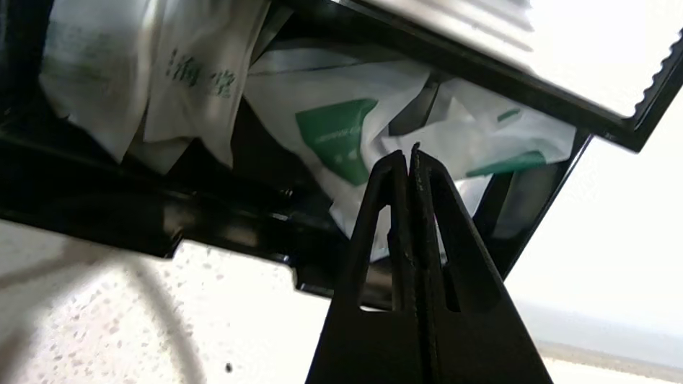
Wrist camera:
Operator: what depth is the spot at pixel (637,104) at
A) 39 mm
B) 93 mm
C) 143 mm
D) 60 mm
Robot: C)
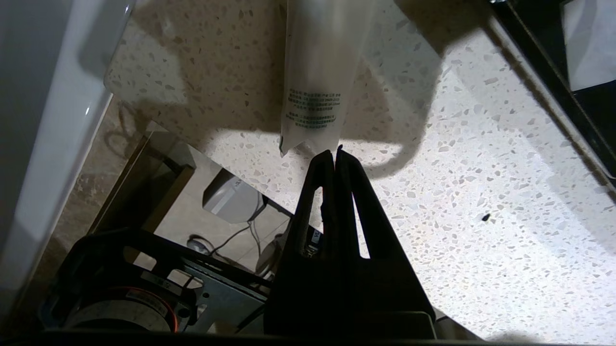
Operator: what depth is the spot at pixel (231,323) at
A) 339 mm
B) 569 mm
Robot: A)
